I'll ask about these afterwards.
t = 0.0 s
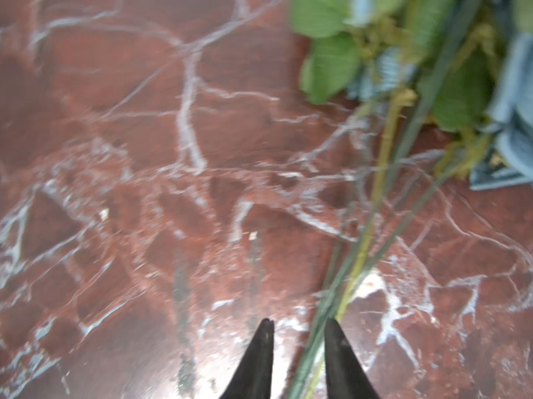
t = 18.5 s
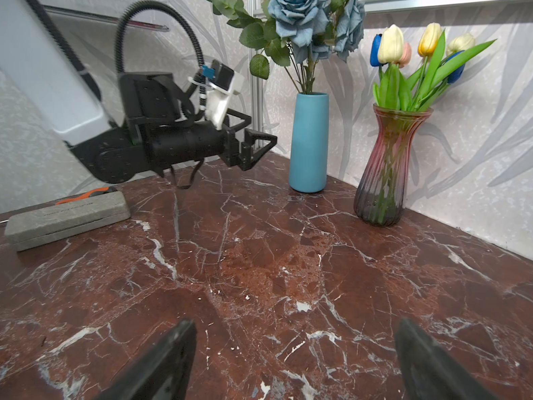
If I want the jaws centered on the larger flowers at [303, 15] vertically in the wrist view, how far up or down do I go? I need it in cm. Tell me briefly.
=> Nudge it 17 cm up.
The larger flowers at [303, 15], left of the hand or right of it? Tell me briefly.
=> For the larger flowers at [303, 15], it's right.
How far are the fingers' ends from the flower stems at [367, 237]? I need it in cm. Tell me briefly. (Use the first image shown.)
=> My estimate: 9 cm.
